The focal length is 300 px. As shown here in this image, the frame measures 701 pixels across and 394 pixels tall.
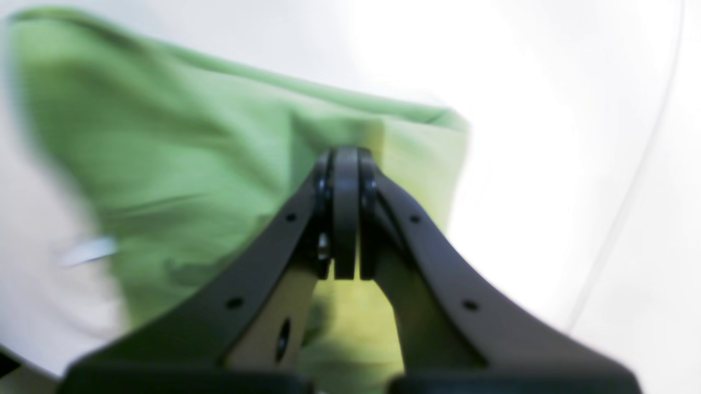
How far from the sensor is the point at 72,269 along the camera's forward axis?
20.2cm

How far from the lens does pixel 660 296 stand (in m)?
0.18

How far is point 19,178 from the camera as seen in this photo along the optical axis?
0.594ft

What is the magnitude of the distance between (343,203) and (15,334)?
0.32 m

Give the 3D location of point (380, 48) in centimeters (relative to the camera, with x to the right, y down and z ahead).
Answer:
(1.5, -7.3, 14.6)

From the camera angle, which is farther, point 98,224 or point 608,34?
point 98,224

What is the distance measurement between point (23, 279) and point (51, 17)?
184 millimetres

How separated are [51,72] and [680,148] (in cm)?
32.4

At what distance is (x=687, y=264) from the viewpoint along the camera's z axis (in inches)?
6.71

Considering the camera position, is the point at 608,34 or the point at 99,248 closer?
the point at 608,34

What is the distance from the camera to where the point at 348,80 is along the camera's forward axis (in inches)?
5.98

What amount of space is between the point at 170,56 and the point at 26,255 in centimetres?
18.3

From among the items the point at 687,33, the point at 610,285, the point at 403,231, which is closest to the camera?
the point at 403,231

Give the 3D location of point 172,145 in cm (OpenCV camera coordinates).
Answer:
(-9.5, -2.7, 15.9)

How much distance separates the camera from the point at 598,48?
0.14 m

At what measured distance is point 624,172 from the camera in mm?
157

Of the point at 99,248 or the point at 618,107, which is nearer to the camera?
the point at 618,107

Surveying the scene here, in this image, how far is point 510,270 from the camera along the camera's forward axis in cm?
17.9

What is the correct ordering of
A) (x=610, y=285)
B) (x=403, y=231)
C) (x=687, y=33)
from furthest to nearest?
1. (x=610, y=285)
2. (x=687, y=33)
3. (x=403, y=231)

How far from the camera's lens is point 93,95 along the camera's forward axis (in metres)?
0.15

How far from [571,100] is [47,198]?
30.0 centimetres

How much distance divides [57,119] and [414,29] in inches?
7.58

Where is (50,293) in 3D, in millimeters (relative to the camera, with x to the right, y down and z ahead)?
(-216, 69, 212)
